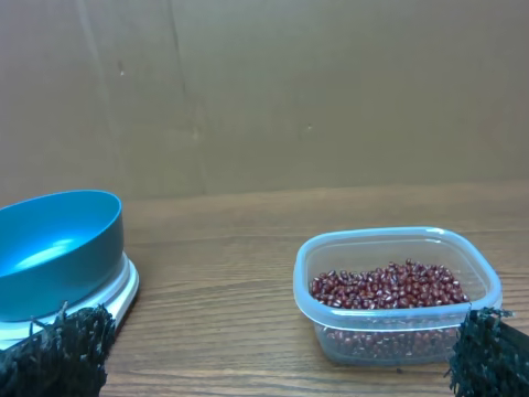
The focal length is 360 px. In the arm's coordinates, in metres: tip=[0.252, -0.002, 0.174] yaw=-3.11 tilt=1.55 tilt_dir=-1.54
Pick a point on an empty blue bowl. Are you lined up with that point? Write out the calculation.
Empty blue bowl: at (32, 254)
Where the gripper would land if lowered straight down: below the picture
Error right in the picture ≈ -0.306 m
Error up in the picture ≈ 0.266 m
Picture right, in the arm's axes = (cos(yaw), sin(yaw)) = (cos(-3.11), sin(-3.11)) = (-1.000, -0.032)
Picture up, in the arm's axes = (-sin(yaw), cos(yaw)) = (0.032, -1.000)
Move = error right × picture right + error up × picture up = -0.306 × (-1.000, -0.032) + 0.266 × (0.032, -1.000) = (0.315, -0.256) m
New position = tip + move = (0.252, -0.002) + (0.315, -0.256) = (0.567, -0.258) m
Length of the move = √(0.315² + (-0.256)²) = 0.406 m
Lined up (within 0.02 m)? 0.406 ≥ 0.02, so no
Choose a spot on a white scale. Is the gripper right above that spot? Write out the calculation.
White scale: at (116, 297)
Where the gripper would land if lowered straight down: below the picture
Error right in the picture ≈ -0.190 m
Error up in the picture ≈ 0.215 m
Picture right, in the arm's axes = (cos(yaw), sin(yaw)) = (cos(-3.11), sin(-3.11)) = (-1.000, -0.032)
Picture up, in the arm's axes = (-sin(yaw), cos(yaw)) = (0.032, -1.000)
Move = error right × picture right + error up × picture up = -0.190 × (-1.000, -0.032) + 0.215 × (0.032, -1.000) = (0.197, -0.209) m
New position = tip + move = (0.252, -0.002) + (0.197, -0.209) = (0.449, -0.211) m
Length of the move = √(0.197² + (-0.209)²) = 0.287 m
Lined up (within 0.02 m)? 0.287 ≥ 0.02, so no
